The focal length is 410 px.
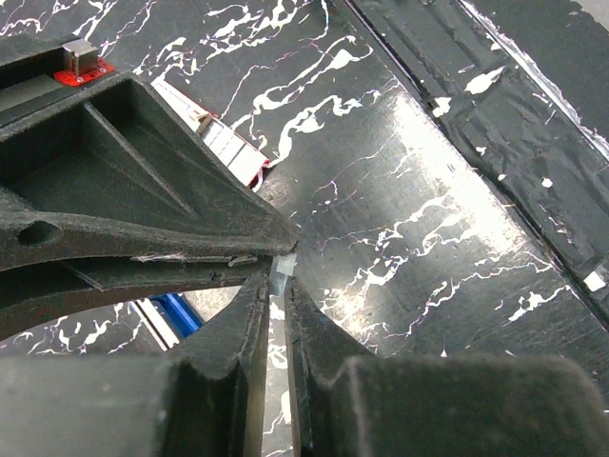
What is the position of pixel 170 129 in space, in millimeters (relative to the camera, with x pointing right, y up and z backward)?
(-46, 34, -140)

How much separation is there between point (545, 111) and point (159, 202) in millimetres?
297

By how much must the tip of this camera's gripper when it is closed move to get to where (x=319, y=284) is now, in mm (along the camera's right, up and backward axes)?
(22, -26, -187)

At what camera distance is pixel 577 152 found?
301mm

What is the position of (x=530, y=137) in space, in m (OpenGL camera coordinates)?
(0.166, 0.067, -0.310)

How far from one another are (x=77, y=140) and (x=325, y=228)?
23.5 cm

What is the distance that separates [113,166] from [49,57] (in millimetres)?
37

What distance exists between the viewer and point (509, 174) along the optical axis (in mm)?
311

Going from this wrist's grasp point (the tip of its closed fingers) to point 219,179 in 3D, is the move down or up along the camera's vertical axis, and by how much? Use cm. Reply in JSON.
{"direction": "up", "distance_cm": 3.6}

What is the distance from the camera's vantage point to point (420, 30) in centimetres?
34.1

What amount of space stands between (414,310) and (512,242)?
0.281 ft

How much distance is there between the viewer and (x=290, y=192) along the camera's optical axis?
0.352m

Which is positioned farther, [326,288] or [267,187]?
[267,187]

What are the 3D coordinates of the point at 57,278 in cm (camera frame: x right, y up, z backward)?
(-7.3, -1.5, -11.7)

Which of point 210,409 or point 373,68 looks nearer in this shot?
point 210,409

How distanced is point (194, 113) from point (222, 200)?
0.250 metres

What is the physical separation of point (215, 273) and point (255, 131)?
249mm

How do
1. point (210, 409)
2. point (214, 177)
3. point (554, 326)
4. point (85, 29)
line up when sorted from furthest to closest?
point (85, 29), point (554, 326), point (214, 177), point (210, 409)

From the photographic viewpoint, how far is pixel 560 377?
3.4 centimetres

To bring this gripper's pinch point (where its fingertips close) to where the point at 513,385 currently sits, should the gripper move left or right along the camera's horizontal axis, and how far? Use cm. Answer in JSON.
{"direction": "right", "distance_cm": 2.7}

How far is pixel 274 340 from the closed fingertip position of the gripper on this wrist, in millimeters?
205

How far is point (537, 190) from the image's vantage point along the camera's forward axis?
305 millimetres

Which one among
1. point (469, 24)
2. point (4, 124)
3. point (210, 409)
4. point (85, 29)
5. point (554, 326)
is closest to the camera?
point (210, 409)

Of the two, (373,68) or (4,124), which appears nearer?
(4,124)

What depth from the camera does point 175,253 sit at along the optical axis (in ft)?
0.408

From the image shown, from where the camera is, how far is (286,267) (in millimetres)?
149

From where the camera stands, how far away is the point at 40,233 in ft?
0.319
